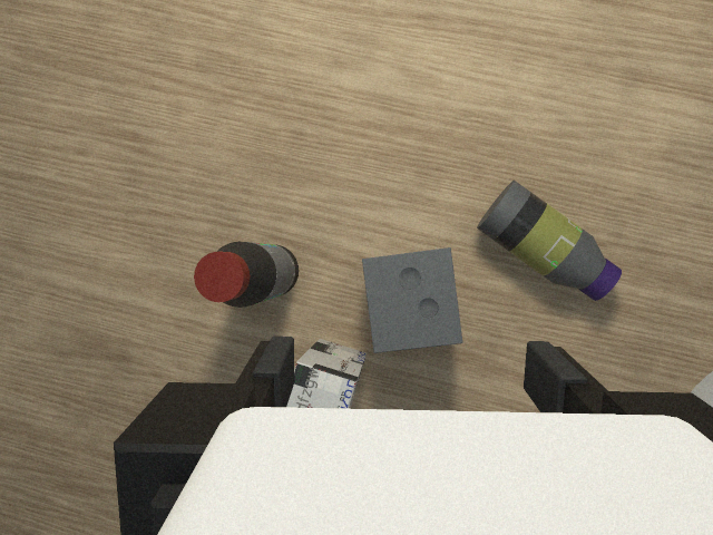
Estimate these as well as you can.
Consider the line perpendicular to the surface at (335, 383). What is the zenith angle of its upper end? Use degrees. 0°
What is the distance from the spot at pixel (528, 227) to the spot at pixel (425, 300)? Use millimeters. 92 mm
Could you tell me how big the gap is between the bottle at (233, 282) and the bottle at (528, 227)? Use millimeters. 146 mm
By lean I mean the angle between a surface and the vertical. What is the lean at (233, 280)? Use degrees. 90°
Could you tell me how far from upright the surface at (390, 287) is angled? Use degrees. 90°
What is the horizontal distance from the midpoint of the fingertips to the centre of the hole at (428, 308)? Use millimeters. 16 mm
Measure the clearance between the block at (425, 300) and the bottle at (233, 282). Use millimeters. 58 mm
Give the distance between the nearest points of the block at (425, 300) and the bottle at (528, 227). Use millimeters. 28 mm
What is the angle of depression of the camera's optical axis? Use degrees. 85°
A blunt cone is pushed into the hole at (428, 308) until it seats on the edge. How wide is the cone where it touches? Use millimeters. 14 mm
